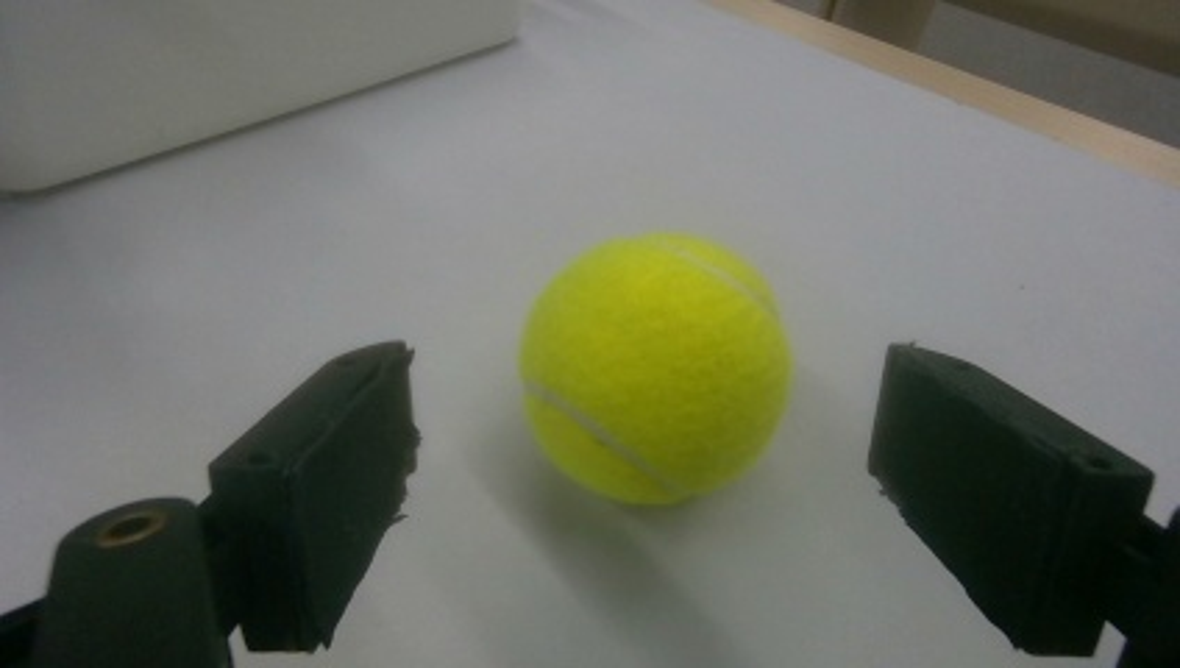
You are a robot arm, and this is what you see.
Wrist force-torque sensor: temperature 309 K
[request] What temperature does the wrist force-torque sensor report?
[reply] The wrist force-torque sensor reports a temperature of 309 K.
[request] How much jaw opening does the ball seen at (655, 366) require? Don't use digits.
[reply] Six centimetres.
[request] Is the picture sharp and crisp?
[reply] No, the picture looks somewhat soft and hazy.
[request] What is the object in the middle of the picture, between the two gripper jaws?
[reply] It is a tennis ball.
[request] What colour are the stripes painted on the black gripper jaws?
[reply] The jaws have no painted stripes.
